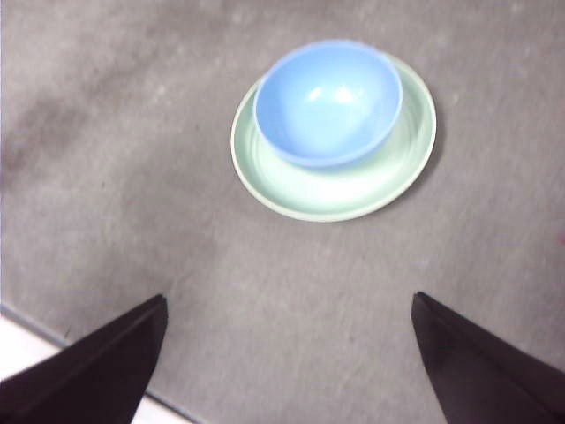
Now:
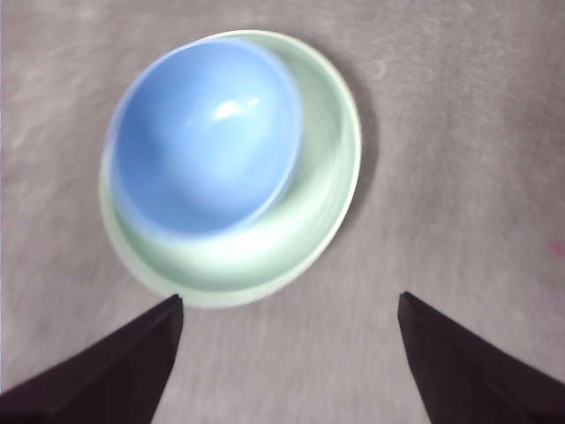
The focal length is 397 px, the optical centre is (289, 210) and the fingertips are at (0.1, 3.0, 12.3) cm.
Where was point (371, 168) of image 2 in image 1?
[435, 161]
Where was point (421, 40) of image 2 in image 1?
[487, 86]
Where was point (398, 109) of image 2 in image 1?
[462, 125]
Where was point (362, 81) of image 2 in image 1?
[440, 103]
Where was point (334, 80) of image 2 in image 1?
[424, 92]
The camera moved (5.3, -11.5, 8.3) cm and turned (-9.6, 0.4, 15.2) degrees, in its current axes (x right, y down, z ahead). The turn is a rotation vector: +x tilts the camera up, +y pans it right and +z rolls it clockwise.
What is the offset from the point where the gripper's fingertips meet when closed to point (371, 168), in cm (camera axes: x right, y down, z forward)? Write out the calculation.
Same point in image 1: (435, 161)
Lens distortion: small
With the camera's turn undone = (435, 161) rotated by (9.6, -0.4, -15.2) degrees = (411, 54)
Parallax in y = 54 - 168 = -114 px
Pixels from centre = 54 - 210 = -156 px
Depth = (focal length * move down - pixels from centre * move ahead) / parallax = (397 * (-11.5) - (-156) * 8.3) / (-114) = (-4565.5 - (-1294.8)) / (-114) = -3270.7 / (-114) = 28.7 cm
Right of the camera = (x - centre x) * depth / focal length = (371 - 289) * 28.7 / 397 = 5.9 cm
Down from the camera = (y - centre y) * depth / focal length = (168 - 210) * 28.7 / 397 = -3.0 cm
Offset = (right, down, depth) - fingertips = (5.9, -3.0, 28.7) - (0.1, 3.0, 12.3) = (5.8, -6.0, 16.4) cm
Between the fingers? no
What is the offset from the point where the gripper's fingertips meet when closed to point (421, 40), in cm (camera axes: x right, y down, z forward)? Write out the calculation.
Same point in image 1: (487, 86)
Lens distortion: small
With the camera's turn undone = (487, 86) rotated by (9.6, -0.4, -15.2) degrees = (448, -43)
Parallax in y = -43 - 40 = -83 px
Pixels from centre = -43 - 210 = -253 px
Depth = (focal length * move down - pixels from centre * move ahead) / parallax = (397 * (-11.5) - (-253) * 8.3) / (-83) = (-4565.5 - (-2099.9)) / (-83) = -2465.6 / (-83) = 29.7 cm
Right of the camera = (x - centre x) * depth / focal length = (421 - 289) * 29.7 / 397 = 9.9 cm
Down from the camera = (y - centre y) * depth / focal length = (40 - 210) * 29.7 / 397 = -12.7 cm
Offset = (right, down, depth) - fingertips = (9.9, -12.7, 29.7) - (0.1, 3.0, 12.3) = (9.8, -15.7, 17.4) cm
Between the fingers? no
